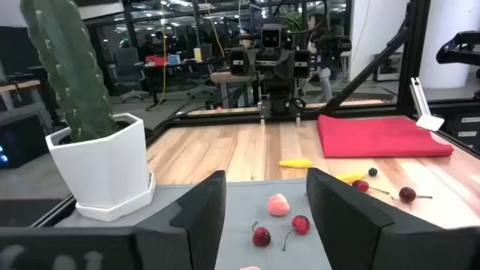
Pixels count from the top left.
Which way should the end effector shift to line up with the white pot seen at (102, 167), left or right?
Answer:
Left.
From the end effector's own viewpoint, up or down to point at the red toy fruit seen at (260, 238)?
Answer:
Down.
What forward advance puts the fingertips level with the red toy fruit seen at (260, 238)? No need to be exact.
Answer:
Approximately 15 centimetres.
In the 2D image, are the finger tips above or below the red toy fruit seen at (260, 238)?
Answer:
Above.
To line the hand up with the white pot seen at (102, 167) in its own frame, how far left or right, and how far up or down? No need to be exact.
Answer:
21 centimetres left; 10 centimetres down.
